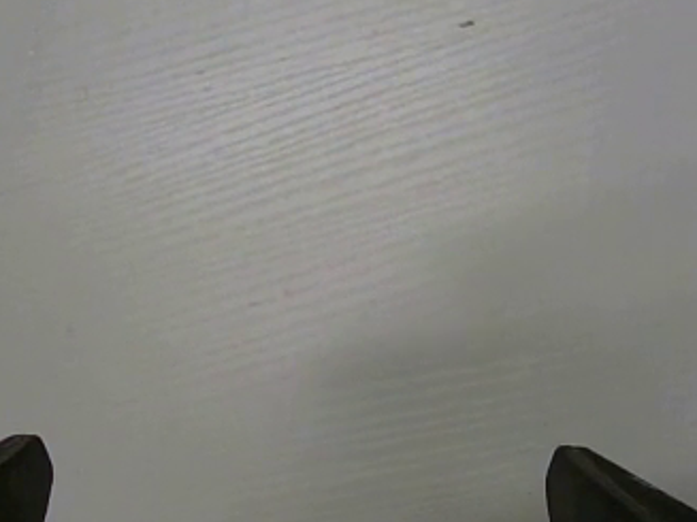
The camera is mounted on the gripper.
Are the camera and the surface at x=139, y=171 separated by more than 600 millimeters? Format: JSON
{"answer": false}
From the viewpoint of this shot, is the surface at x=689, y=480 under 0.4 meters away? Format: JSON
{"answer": true}
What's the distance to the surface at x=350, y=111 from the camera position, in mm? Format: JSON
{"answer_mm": 273}
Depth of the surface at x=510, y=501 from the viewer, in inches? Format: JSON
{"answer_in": 10.4}
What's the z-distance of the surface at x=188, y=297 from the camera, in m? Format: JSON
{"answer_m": 0.281}
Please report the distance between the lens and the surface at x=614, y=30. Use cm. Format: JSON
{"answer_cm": 26.1}
